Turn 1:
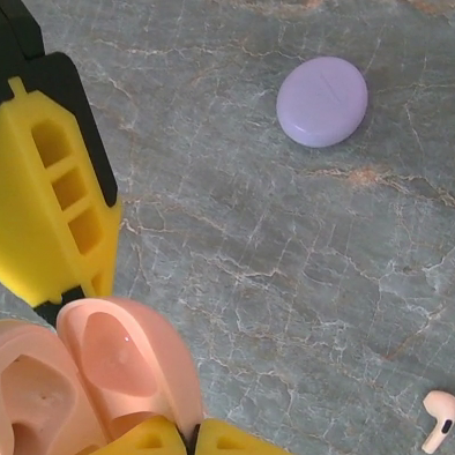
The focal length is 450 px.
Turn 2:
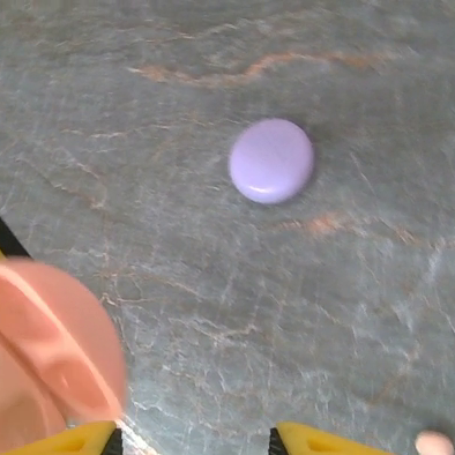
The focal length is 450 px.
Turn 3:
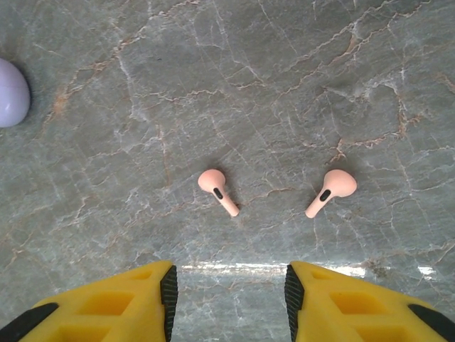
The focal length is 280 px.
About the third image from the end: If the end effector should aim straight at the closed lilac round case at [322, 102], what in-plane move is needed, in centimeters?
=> Right 6.9 cm and up 4.9 cm
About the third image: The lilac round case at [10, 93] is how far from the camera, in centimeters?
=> 19.0 cm
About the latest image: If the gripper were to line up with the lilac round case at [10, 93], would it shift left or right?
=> Left
